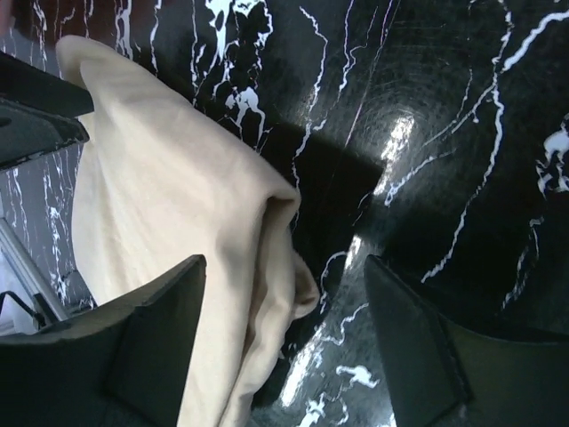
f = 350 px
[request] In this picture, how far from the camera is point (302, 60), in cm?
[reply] 15.6 cm
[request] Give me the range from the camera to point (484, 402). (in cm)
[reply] 6.4 cm
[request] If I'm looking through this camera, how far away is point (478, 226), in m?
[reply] 0.125 m
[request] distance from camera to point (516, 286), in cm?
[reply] 12.1 cm
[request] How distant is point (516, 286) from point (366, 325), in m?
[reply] 0.067 m
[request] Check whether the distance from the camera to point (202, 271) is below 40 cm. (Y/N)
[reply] Y
